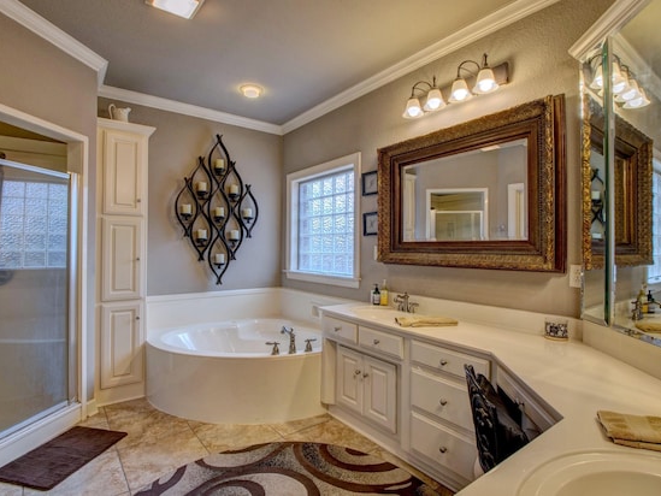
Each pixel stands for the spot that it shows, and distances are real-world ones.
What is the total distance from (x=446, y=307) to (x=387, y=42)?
6.20 feet

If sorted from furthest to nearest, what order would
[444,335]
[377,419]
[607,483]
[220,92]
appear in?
[220,92] > [377,419] > [444,335] > [607,483]

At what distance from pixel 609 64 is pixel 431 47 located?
3.75ft

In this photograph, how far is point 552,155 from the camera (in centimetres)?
200

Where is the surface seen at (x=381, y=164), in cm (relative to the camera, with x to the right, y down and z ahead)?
(41, -69, 297)

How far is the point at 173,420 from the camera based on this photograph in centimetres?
273

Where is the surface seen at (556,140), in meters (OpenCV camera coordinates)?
(1.24, -0.59, 1.99)

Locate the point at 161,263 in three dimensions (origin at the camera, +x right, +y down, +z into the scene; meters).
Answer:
(-1.66, 0.15, 3.49)

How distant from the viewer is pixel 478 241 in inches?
92.3

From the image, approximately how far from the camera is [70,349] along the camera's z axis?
264 cm

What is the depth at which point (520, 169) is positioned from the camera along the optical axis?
217cm

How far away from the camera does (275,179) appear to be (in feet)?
13.9

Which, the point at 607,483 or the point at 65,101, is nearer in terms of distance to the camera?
the point at 607,483

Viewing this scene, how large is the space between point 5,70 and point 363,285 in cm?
286

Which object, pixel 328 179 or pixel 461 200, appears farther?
pixel 328 179

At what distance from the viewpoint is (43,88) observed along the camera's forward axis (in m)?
2.34

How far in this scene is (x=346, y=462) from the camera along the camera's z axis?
7.32ft

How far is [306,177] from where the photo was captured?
3.92 metres

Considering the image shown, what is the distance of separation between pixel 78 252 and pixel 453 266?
9.04ft

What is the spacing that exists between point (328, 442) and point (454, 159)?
2133 millimetres

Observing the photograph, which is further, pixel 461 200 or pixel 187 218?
pixel 187 218

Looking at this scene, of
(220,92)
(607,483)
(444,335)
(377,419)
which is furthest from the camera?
(220,92)

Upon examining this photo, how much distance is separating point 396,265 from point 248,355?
4.47 feet
